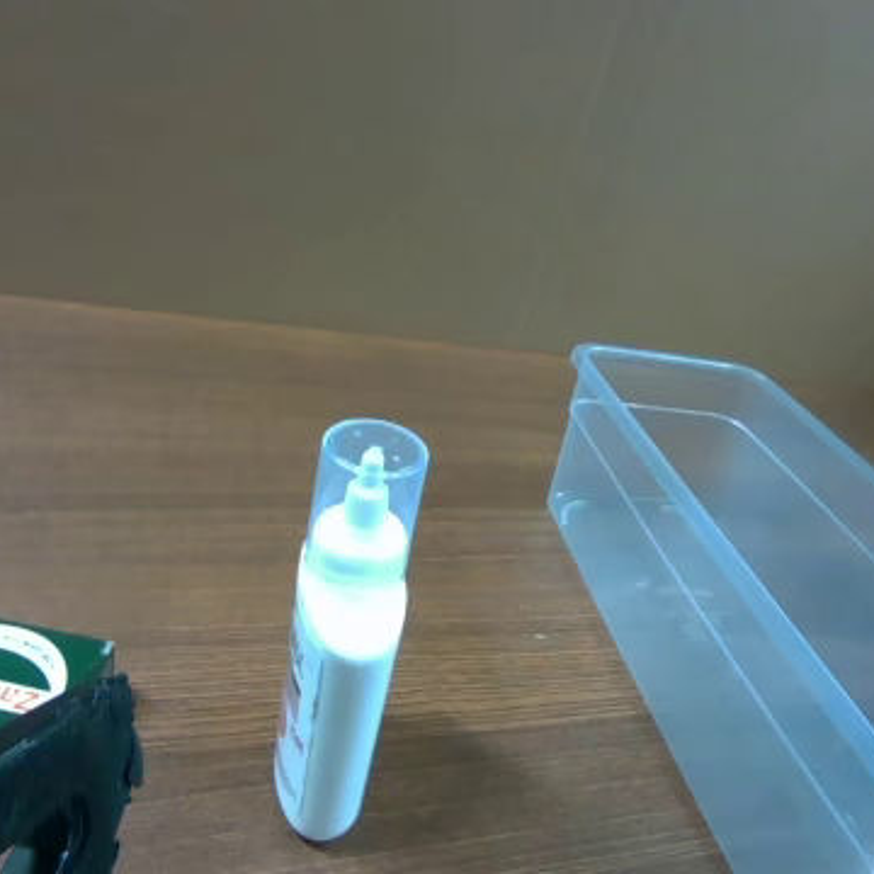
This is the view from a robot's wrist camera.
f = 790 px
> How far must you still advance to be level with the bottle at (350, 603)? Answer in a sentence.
In the gripper's forward direction, the gap from the tips to the bottle at (350, 603) measures 10.2 cm.
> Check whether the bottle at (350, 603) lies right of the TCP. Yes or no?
No
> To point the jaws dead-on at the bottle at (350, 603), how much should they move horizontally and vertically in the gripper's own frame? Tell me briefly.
Shift 4.6 cm left and 6.2 cm down.
